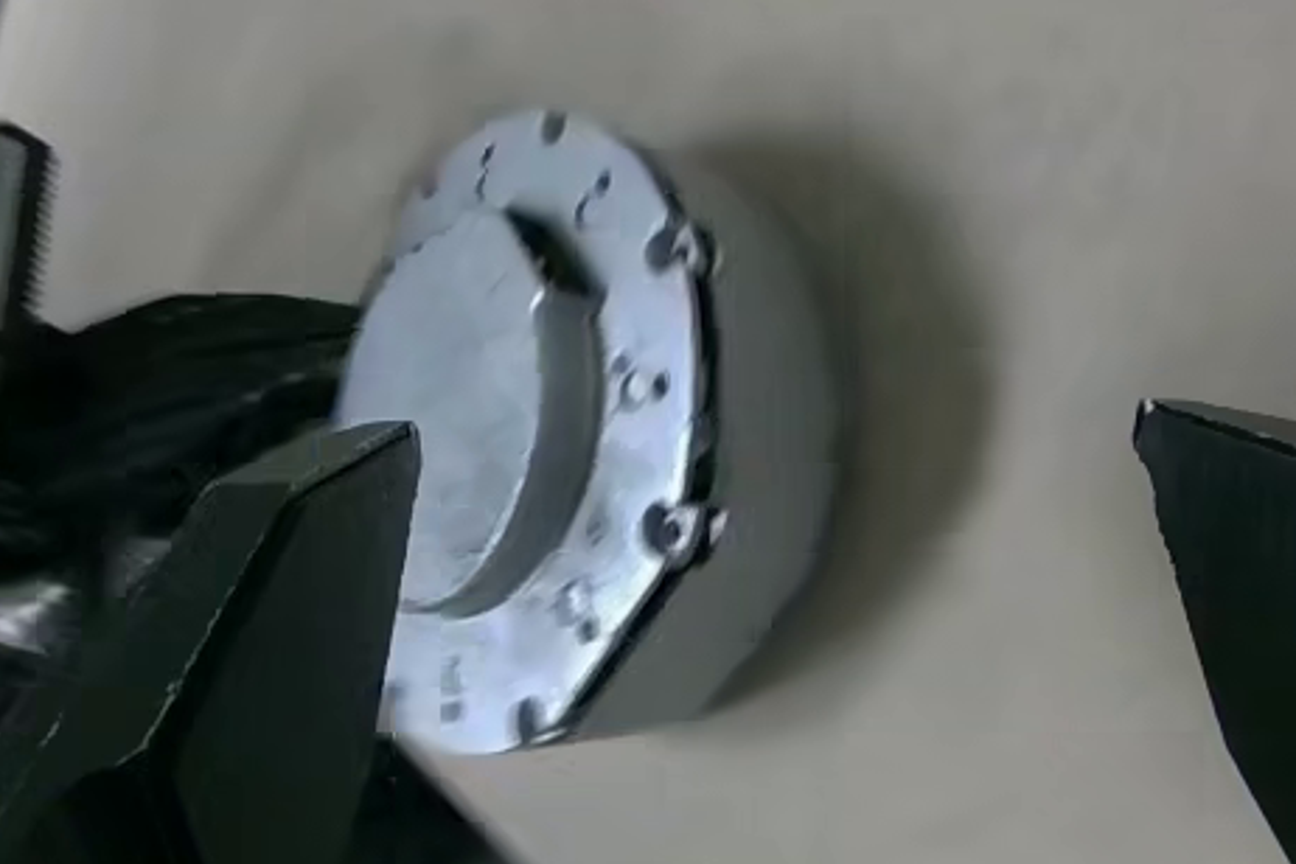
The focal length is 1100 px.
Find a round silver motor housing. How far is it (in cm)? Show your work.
Pixel: (593, 326)
Edge pixels: (542, 115), (635, 728)
Span in the image = sqrt((635 - 542)**2 + (728 - 115)**2) = 620 px
Physical span ~ 8.9 cm
Depth = focal length * physical span / span in the image = 1100 * 8.9 / 620 = 15.8 cm
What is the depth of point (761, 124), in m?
0.180
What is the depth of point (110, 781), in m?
0.056
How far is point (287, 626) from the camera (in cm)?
7.0
